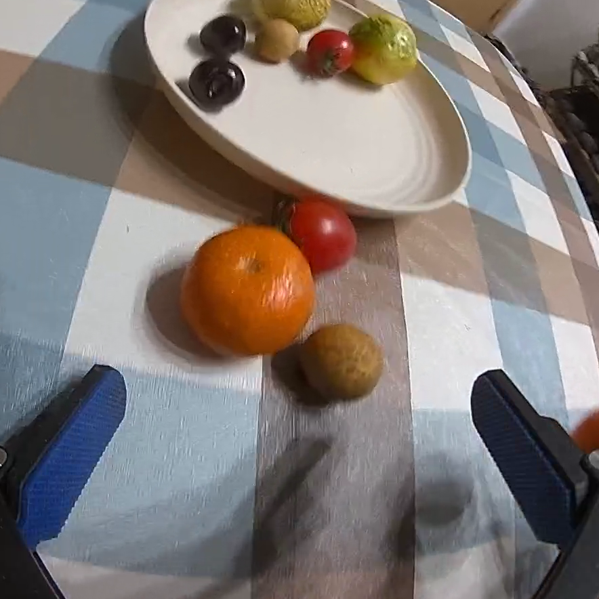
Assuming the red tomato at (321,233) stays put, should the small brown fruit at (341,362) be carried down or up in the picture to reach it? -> up
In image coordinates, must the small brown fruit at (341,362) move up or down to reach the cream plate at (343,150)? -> up
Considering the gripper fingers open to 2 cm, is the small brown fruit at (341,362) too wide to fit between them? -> yes
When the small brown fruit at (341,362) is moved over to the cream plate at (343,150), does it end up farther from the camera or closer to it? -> farther
